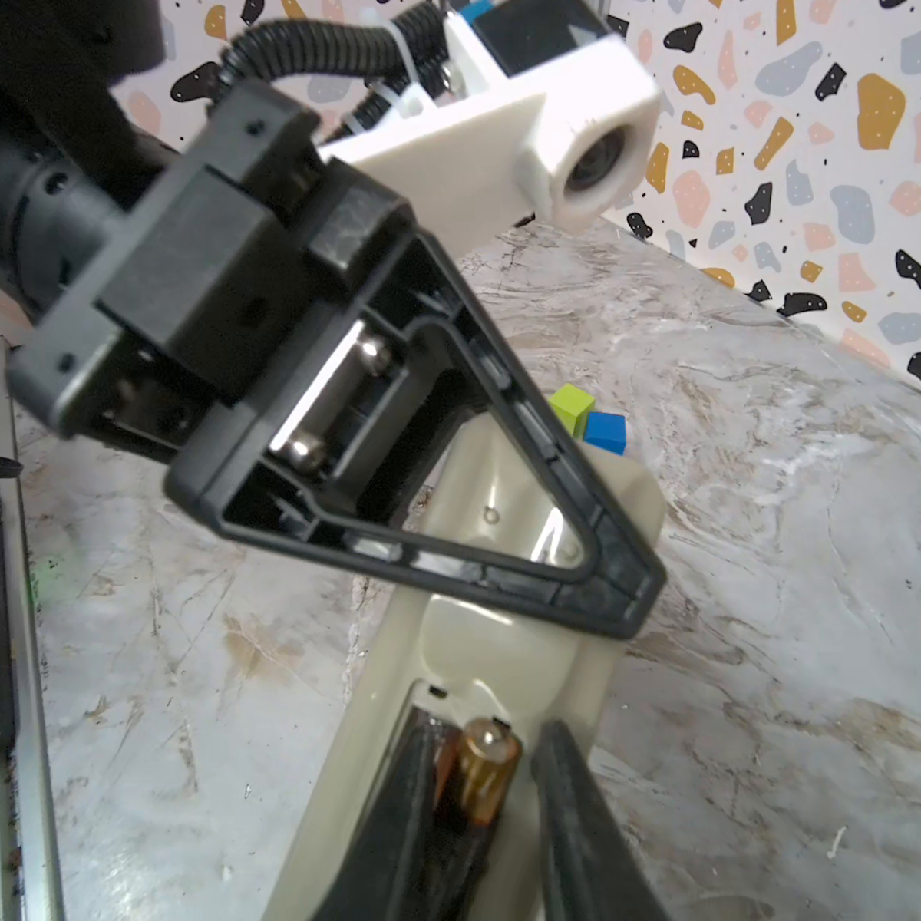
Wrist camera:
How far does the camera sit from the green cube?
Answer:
0.425 m
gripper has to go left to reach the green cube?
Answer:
Nope
